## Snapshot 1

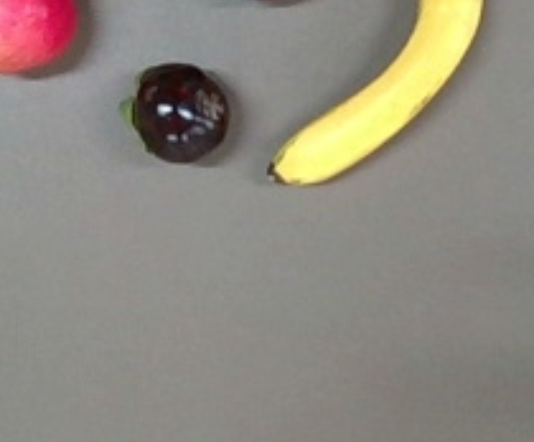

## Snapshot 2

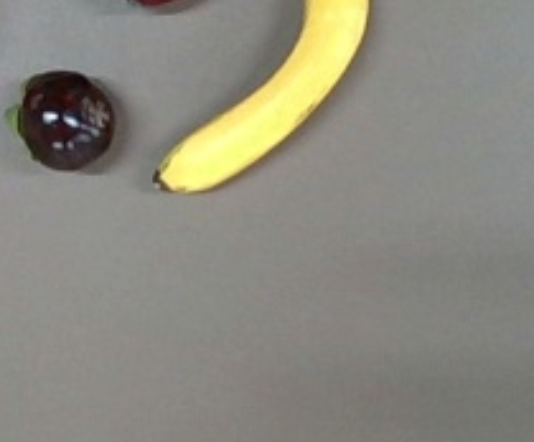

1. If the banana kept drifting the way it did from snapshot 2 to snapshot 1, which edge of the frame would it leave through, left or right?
Right
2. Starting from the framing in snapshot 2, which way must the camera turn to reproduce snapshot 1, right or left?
Left
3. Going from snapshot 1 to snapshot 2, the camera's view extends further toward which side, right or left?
Right
